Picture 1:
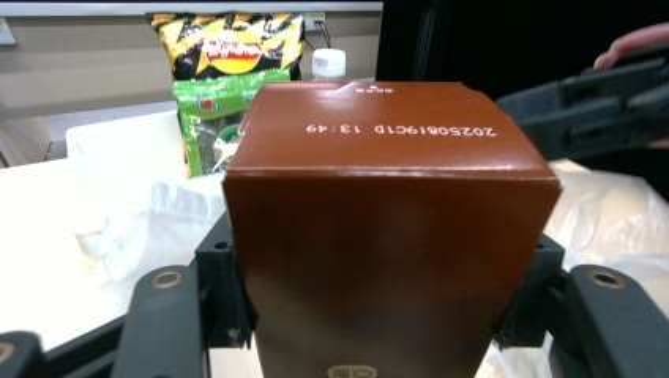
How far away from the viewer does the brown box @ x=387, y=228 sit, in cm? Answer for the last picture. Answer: Approximately 5.7 cm.
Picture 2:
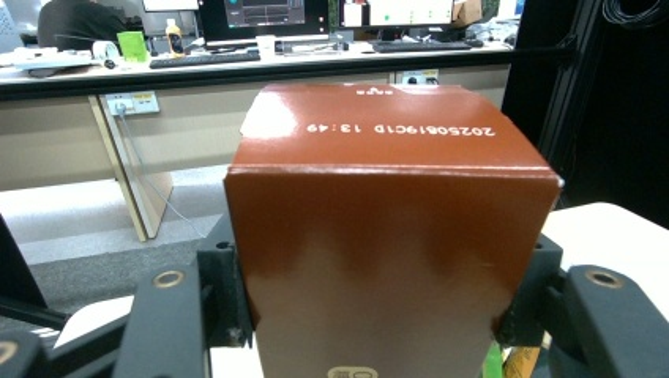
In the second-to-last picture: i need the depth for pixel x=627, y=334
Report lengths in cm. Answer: Approximately 5.1 cm.
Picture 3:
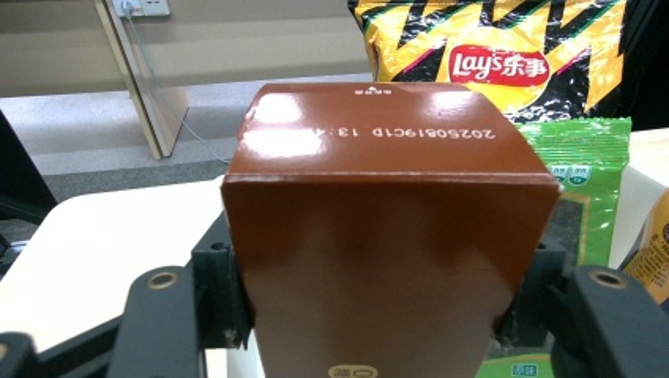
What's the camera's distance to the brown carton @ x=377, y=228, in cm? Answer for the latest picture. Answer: Approximately 5.5 cm.
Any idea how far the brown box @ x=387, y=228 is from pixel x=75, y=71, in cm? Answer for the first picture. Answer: Approximately 161.9 cm.
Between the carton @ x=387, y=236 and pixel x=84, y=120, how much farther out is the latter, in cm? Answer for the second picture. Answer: Approximately 117.7 cm.
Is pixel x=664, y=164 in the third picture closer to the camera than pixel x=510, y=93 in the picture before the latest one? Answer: Yes.
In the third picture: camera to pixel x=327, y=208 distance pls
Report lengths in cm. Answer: Approximately 5.3 cm.
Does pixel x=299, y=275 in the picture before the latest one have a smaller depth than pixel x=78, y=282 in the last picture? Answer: Yes.
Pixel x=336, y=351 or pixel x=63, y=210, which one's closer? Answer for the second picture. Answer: Pixel x=336, y=351.
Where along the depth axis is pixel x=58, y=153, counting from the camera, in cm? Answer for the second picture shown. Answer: Approximately 127.1 cm.
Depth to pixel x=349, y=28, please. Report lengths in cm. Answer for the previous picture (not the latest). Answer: Approximately 165.2 cm.
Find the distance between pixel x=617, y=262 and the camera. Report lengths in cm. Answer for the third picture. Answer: Approximately 25.5 cm.
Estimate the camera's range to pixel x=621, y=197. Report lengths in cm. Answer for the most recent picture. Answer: Approximately 24.9 cm.
